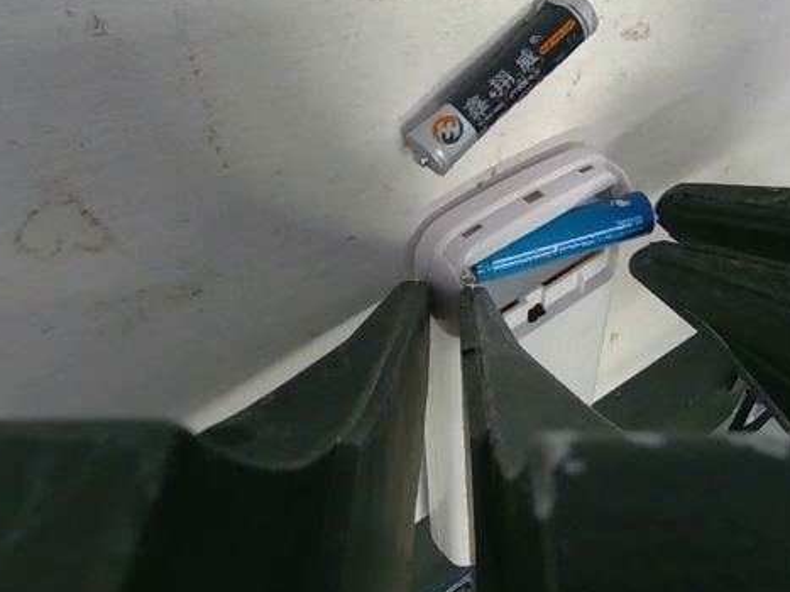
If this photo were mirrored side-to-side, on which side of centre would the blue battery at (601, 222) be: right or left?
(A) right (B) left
(B)
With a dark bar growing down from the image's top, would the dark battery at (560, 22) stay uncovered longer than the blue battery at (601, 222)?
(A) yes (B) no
(B)
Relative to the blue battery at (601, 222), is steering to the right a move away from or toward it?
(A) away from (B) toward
(B)
